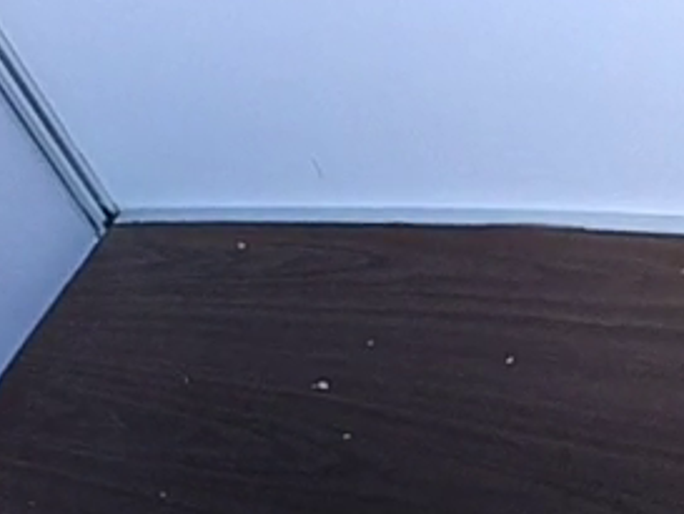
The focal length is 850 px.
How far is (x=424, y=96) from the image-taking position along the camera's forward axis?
25.98 inches

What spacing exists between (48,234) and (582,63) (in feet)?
1.991

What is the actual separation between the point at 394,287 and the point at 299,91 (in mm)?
185

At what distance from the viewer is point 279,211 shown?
80.7 centimetres

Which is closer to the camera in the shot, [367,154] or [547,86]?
[547,86]

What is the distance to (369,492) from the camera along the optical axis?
53.2 cm

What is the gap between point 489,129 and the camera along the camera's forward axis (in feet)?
2.141

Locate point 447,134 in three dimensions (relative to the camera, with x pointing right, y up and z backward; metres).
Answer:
(0.084, 0.099, -0.676)

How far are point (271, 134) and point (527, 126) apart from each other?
0.238 m

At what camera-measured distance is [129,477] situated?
62.0cm

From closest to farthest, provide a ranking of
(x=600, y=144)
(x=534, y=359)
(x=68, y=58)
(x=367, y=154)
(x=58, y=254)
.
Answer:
(x=534, y=359), (x=600, y=144), (x=367, y=154), (x=68, y=58), (x=58, y=254)

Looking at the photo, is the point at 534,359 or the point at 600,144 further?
the point at 600,144

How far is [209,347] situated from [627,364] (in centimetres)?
34.1

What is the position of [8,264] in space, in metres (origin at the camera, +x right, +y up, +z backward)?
(-0.355, -0.002, -0.862)

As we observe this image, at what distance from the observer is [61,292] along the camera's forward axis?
86.6 cm

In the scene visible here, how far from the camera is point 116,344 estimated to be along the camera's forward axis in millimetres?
747

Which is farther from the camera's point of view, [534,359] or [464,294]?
[464,294]

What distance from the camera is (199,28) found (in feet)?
2.322

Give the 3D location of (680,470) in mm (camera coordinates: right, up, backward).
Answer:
(200, -122, -462)

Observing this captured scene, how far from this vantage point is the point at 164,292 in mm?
780

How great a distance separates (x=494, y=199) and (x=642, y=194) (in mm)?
124

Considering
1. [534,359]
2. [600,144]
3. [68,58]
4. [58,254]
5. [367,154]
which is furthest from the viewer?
[58,254]

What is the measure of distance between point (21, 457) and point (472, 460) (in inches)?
15.65
